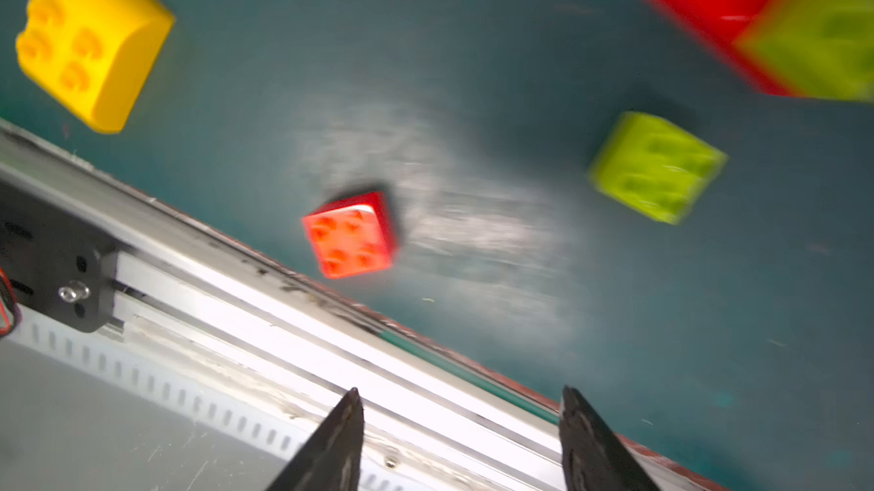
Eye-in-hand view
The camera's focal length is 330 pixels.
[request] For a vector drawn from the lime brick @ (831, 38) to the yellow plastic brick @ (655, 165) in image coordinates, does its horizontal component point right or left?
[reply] Left.
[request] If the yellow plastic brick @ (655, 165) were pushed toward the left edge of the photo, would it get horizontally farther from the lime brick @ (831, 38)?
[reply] Yes.
